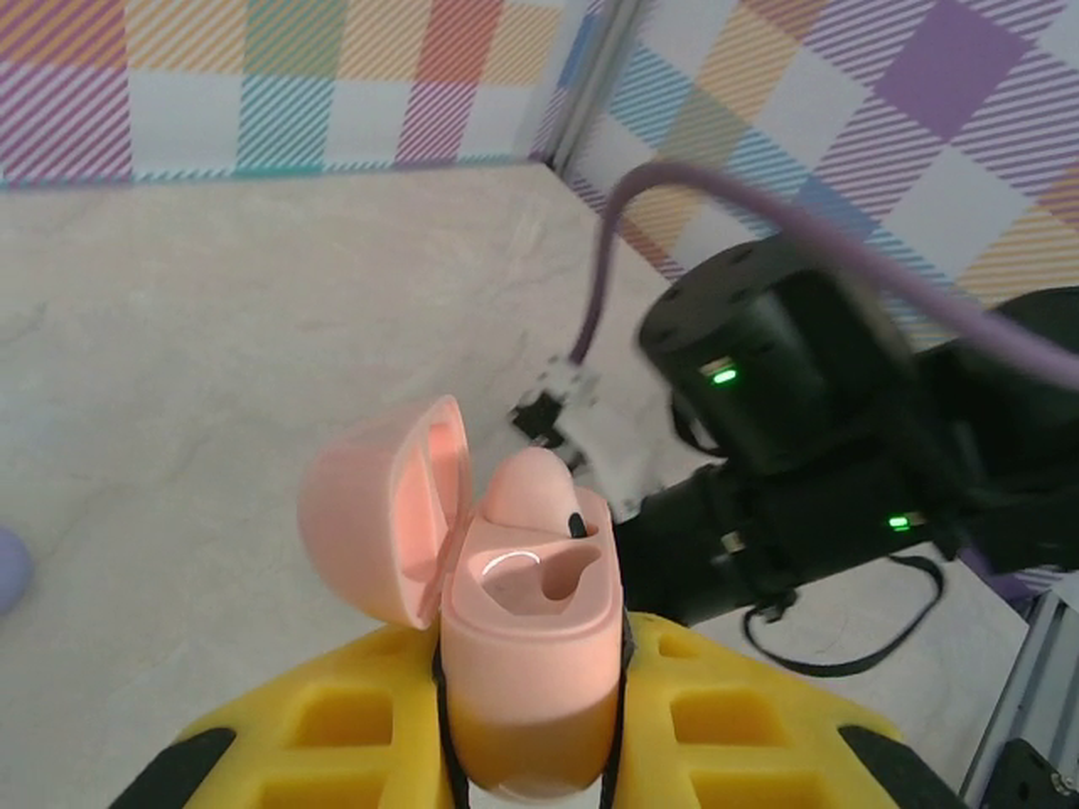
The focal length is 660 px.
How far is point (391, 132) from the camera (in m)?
0.695
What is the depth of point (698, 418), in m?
0.224
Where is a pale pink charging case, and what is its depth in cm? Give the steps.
Pixel: (526, 594)
Edges: (375, 420), (611, 740)
Apparent size = sqrt((611 - 375)^2 + (740 - 420)^2) = 398 px
Actual size: about 4.4 cm
Distance = focal length * actual size / apparent size = 660 * 4.4 / 398 = 7.3 cm
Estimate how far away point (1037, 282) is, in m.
0.574
